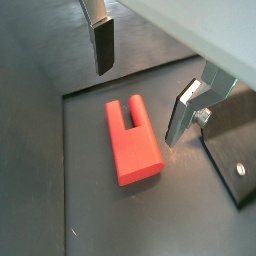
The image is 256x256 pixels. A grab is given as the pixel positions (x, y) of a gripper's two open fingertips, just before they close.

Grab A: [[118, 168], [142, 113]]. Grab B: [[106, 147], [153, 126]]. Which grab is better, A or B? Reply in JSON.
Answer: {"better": "B", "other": "too_narrow"}

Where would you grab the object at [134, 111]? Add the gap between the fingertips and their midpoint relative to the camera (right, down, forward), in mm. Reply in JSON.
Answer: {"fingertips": [[104, 147], [157, 130]], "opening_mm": 84, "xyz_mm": [10, 11, 240]}

